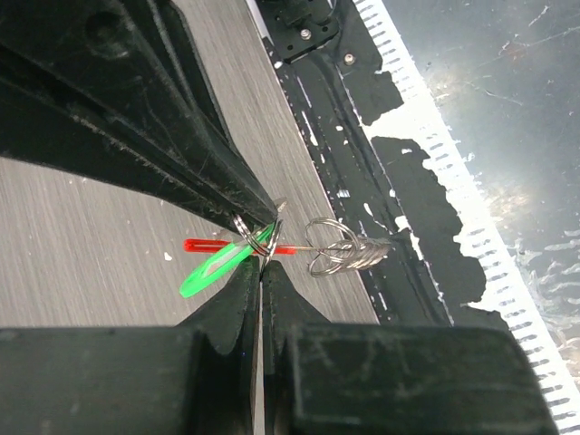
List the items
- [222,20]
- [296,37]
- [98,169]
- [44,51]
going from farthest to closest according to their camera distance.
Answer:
[222,20] → [296,37] → [98,169] → [44,51]

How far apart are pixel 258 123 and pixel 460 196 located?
0.710 ft

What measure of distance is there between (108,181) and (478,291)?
34.8 centimetres

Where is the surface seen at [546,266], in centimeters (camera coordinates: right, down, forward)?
(22.0, 4.3, 34.9)

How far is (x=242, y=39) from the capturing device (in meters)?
0.443

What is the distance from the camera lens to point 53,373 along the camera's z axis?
0.031m

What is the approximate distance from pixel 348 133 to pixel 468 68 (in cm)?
12.5

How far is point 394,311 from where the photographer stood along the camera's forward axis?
1.233ft

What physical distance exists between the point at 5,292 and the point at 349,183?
45.9 cm

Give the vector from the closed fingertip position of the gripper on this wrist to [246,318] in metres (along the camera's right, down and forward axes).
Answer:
(0.002, 0.004, -0.061)

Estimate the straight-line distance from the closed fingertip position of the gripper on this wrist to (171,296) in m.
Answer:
0.314

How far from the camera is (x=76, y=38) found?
0.067 m

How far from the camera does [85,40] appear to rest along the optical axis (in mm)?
68

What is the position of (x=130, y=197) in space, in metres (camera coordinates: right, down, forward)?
(-0.190, -0.024, 0.456)

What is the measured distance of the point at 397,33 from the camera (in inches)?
15.81

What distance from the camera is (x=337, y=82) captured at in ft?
1.352

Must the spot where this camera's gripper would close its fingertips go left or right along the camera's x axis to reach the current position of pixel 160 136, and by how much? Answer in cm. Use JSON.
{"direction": "left", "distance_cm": 1.9}

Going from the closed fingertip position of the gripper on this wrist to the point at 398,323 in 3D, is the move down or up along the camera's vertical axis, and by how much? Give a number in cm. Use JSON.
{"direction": "down", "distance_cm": 8.1}

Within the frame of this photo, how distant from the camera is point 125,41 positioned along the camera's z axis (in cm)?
7.4

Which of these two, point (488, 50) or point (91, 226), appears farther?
point (91, 226)

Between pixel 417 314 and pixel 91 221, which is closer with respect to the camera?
pixel 417 314

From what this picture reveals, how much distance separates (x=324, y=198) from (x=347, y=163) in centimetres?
4.1

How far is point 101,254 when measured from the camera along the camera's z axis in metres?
0.457

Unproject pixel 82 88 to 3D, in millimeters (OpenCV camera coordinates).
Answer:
(-41, -25, 74)

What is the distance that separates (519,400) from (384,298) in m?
0.360

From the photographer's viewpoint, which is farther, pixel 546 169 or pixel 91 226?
pixel 91 226

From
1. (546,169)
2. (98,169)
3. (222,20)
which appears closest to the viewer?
(98,169)
